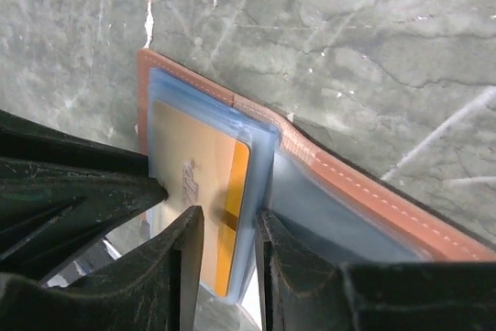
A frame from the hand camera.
Tell me whether the wallet at x=347, y=216 or the gold credit card is closer to the end effector's fingertips. -> It would be the gold credit card.
